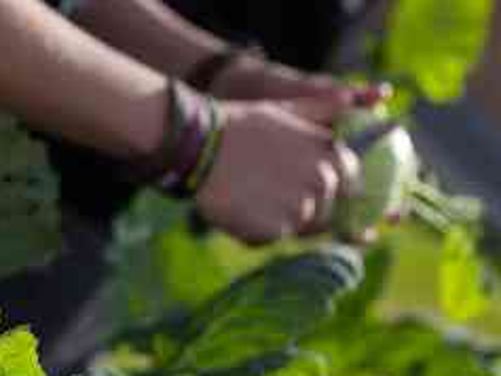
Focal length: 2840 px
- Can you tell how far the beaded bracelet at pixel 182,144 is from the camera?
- 1.62 meters.
